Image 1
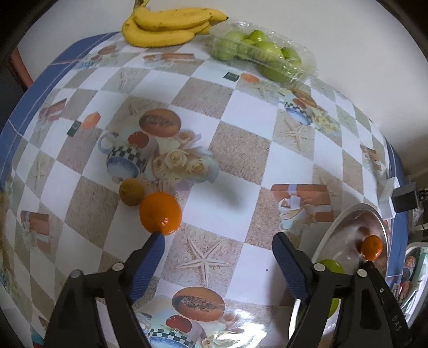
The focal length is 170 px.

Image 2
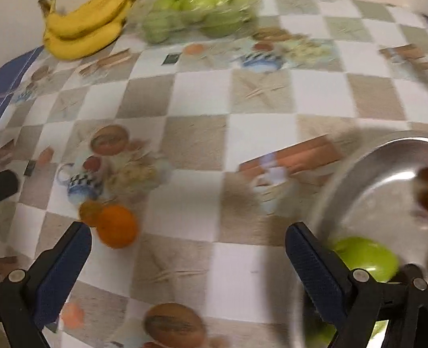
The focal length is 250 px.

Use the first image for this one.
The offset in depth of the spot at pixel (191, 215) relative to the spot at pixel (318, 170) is -0.04 m.
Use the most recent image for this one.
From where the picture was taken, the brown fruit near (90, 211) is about 0.20 m away.
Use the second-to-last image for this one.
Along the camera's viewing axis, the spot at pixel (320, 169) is 0.19 m out.
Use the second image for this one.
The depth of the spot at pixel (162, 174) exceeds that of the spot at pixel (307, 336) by 0.09 m.
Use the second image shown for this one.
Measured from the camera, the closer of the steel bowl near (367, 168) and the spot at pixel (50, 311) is the spot at pixel (50, 311).
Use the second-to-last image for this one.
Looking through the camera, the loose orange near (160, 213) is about 0.12 m away.
